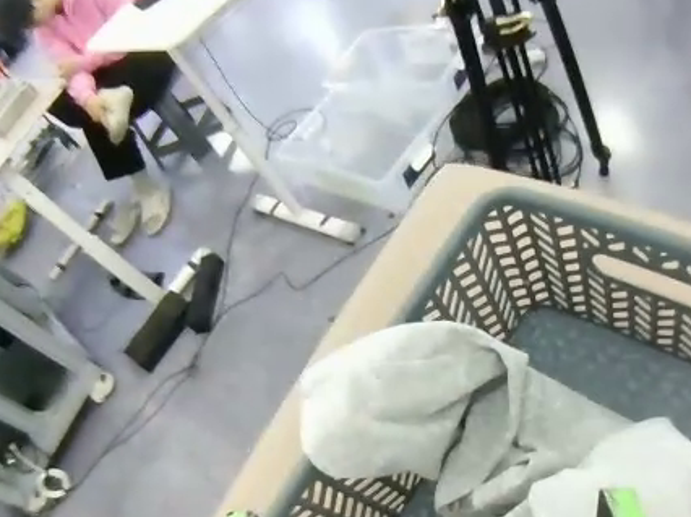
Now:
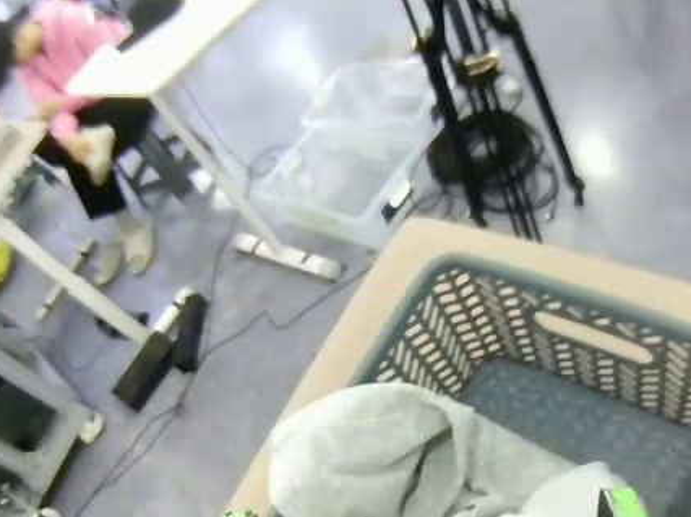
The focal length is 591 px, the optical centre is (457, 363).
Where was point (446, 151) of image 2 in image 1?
[471, 116]
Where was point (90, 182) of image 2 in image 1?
[107, 141]
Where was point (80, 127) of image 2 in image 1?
[97, 87]
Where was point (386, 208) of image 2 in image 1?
[408, 171]
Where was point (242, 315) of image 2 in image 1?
[259, 276]
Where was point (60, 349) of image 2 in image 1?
[73, 308]
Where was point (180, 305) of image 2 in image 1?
[196, 265]
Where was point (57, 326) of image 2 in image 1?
[70, 286]
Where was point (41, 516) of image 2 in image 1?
[49, 476]
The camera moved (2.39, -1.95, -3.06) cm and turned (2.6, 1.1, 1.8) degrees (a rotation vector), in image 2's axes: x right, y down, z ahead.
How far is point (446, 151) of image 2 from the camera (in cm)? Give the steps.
Match in image 1: (471, 116)
Lens distortion: too large to triangulate
Estimated depth ≈ 187.0 cm
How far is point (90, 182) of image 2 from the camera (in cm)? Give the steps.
Match in image 1: (107, 141)
Lens distortion: too large to triangulate
Estimated depth ≈ 187.1 cm
